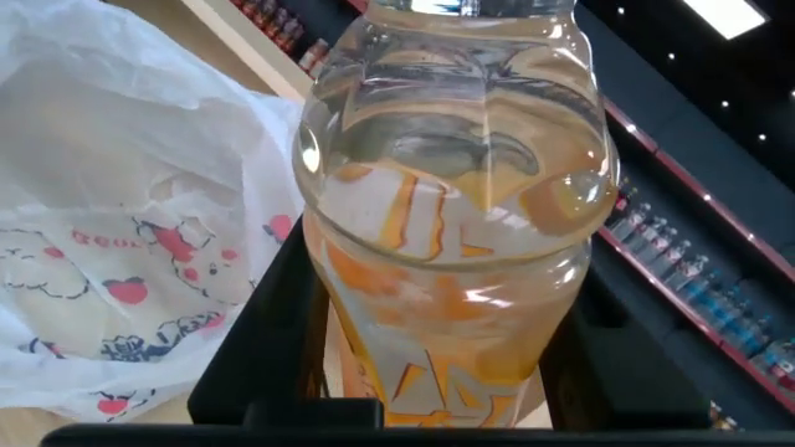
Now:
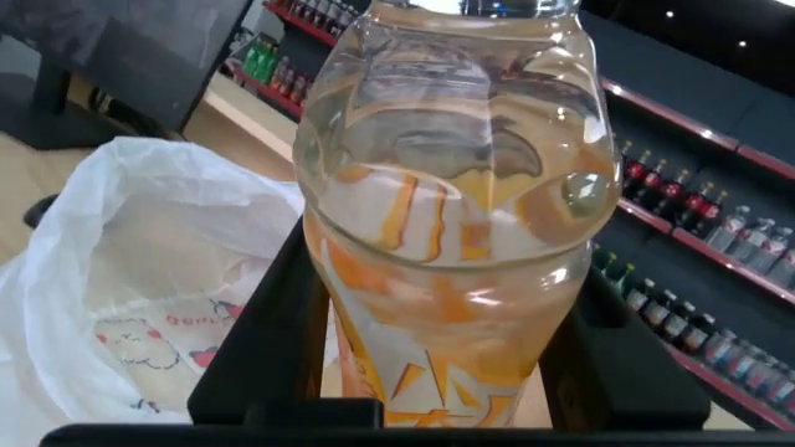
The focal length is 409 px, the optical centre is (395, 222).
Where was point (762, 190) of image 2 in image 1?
[664, 193]
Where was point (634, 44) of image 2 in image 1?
[594, 29]
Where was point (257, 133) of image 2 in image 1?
[211, 22]
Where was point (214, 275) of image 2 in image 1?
[138, 187]
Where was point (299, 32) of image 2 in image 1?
out of view
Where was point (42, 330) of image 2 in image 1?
out of view
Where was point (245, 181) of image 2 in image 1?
[198, 79]
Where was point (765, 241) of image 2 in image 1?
[655, 237]
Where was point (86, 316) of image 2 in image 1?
out of view
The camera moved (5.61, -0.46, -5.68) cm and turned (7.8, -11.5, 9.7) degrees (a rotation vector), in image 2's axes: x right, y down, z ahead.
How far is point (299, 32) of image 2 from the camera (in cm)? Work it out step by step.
Same point in image 1: out of view, so can't triangulate
Estimated depth ≈ 214.8 cm
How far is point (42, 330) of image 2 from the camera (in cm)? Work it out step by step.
Same point in image 1: out of view, so can't triangulate
Estimated depth ≈ 30.4 cm
